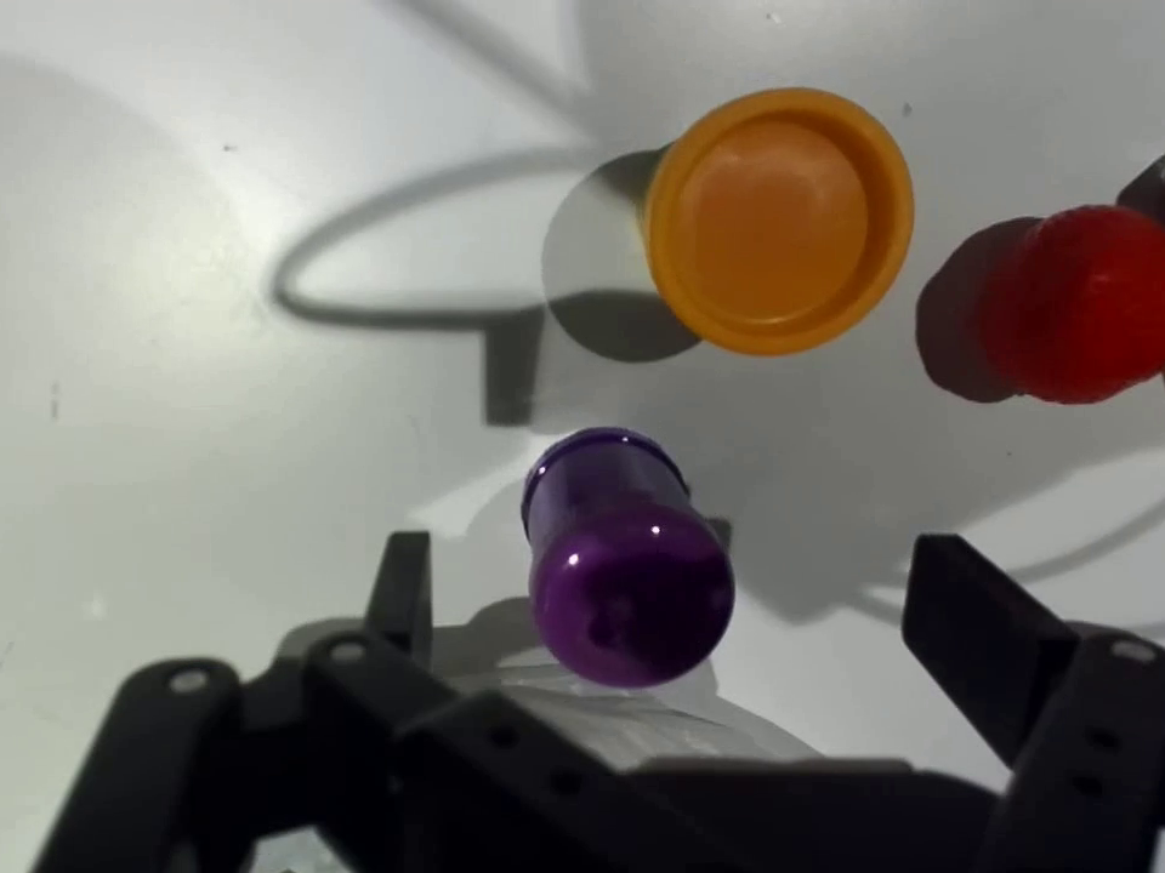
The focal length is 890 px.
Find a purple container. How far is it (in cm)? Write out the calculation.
Position in the image: (632, 574)
Opposite edges: (532, 566), (723, 546)
Size in pixels = √((723 - 532)² + (566 - 546)²) = 192 px
True size ≈ 4.2 cm
Depth = focal length × true size / size in pixels = 890 × 4.2 / 192 = 19.5 cm
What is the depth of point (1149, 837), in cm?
7.9
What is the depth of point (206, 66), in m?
0.210
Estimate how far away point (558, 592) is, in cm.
19.3
